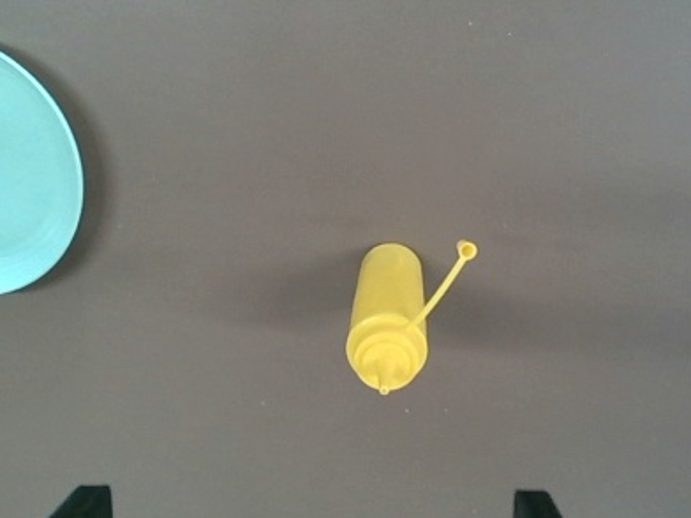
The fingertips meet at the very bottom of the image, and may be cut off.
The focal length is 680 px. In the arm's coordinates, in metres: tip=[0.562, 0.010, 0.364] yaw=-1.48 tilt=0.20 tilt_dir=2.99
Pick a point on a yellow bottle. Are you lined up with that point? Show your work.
Yellow bottle: pixel (385, 349)
Where the gripper would land: (367, 188)
Error right in the image ≈ 0.015 m
Error up in the image ≈ -0.059 m
Image right, in the arm's axes = (cos(yaw), sin(yaw)) = (cos(-1.48), sin(-1.48)) = (0.091, -0.996)
Image up, in the arm's axes = (-sin(yaw), cos(yaw)) = (0.996, 0.091)
Move = error right × image right + error up × image up = 0.015 × (0.091, -0.996) + (-0.059) × (0.996, 0.091) = (-0.057, -0.020) m
Target = tip + move = (0.562, 0.010) + (-0.057, -0.020) = (0.505, -0.010) m
Length of the move = √((-0.057)² + (-0.020)²) = 0.060 m
Lined up (within 0.02 m)? 0.060 ≥ 0.02, so no
